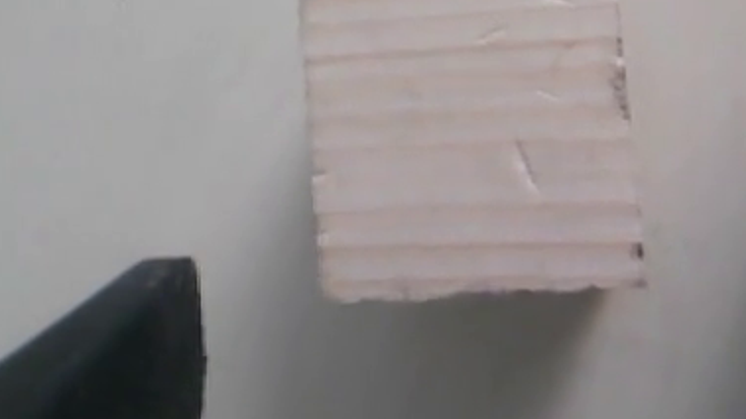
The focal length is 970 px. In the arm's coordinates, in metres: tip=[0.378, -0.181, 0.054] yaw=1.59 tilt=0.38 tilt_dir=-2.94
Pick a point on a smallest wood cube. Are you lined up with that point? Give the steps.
Smallest wood cube: at (471, 109)
Spot straight below the gripper: (509, 292)
Error right in the image ≈ -0.006 m
Error up in the image ≈ 0.027 m
Image right, in the arm's axes = (cos(yaw), sin(yaw)) = (cos(1.59), sin(1.59)) = (-0.019, 1.000)
Image up, in the arm's axes = (-sin(yaw), cos(yaw)) = (-1.000, -0.019)
Move = error right × image right + error up × image up = -0.006 × (-0.019, 1.000) + 0.027 × (-1.000, -0.019) = (-0.027, -0.007) m
New position = tip + move = (0.378, -0.181) + (-0.027, -0.007) = (0.351, -0.188) m
Length of the move = √((-0.027)² + (-0.007)²) = 0.028 m
Lined up (within 0.02 m)? 0.028 ≥ 0.02, so no
